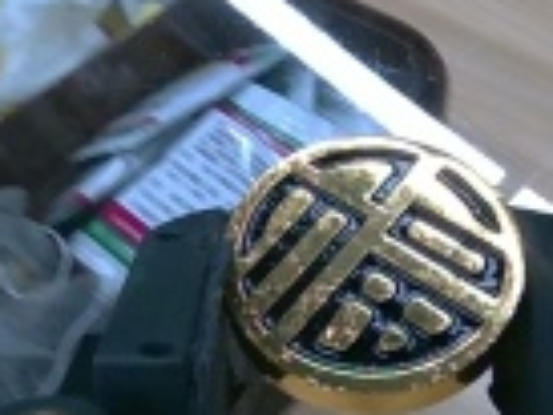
Operator: The round gold knob at x=373, y=275 closer than 20 cm to the lens?
Robot: yep
Operator: In this image, which is closer: the spot at pixel x=236, y=280 or the spot at pixel x=538, y=86?
Robot: the spot at pixel x=236, y=280
Operator: Find the depth of the spot at pixel x=248, y=38.
Robot: 30.9 cm
Operator: Which object has the greater depth, the spot at pixel x=413, y=292 or the spot at pixel x=546, y=70?
Robot: the spot at pixel x=546, y=70
Operator: Is the spot at pixel x=26, y=58 nearer the camera than the spot at pixel x=82, y=179 is?
Robot: nope
Operator: The spot at pixel x=413, y=292 from the round gold knob at x=373, y=275, distance?
Robot: 0.5 cm
